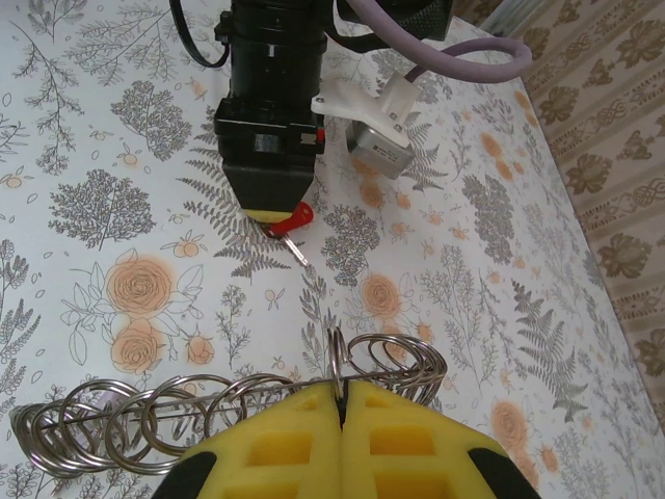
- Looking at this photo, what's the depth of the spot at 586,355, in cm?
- 47.9 centimeters
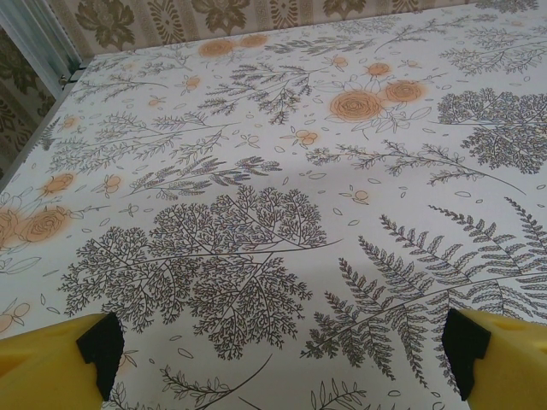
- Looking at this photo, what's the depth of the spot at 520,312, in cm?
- 15.1 centimeters
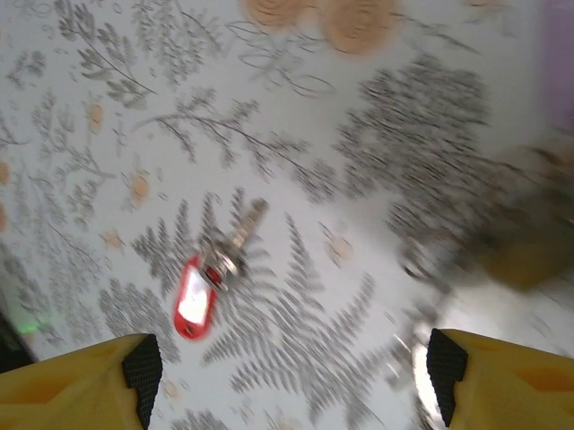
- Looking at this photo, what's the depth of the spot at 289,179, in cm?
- 15.4 centimeters
